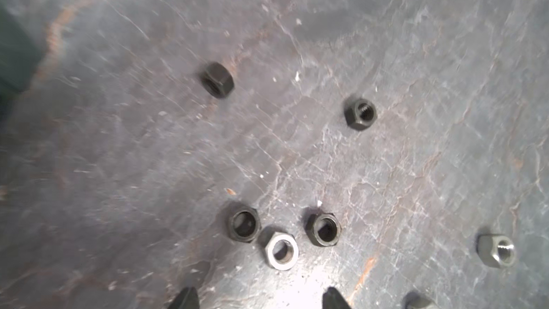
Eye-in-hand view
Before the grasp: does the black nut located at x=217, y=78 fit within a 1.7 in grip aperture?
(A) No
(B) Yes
B
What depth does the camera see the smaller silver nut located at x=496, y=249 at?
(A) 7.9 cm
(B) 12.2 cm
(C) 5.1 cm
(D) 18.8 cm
D
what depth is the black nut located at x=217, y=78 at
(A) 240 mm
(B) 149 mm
B
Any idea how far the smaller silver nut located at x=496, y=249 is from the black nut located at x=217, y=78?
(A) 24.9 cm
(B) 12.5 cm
A
